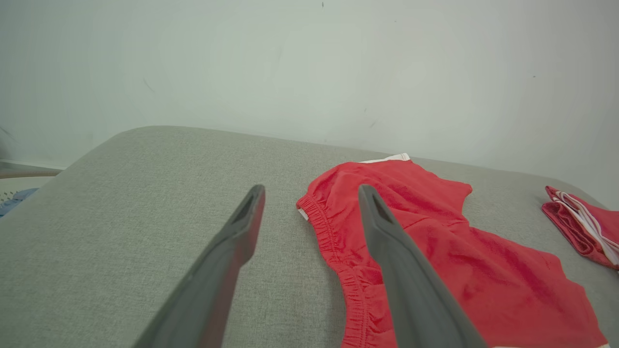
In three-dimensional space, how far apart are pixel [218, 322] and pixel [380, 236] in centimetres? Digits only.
5
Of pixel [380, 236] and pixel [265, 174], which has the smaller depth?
pixel [380, 236]
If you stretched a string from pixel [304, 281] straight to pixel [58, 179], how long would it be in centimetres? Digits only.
35
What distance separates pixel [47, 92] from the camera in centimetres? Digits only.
54
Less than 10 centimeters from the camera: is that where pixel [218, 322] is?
Yes
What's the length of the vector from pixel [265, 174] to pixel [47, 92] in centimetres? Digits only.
64
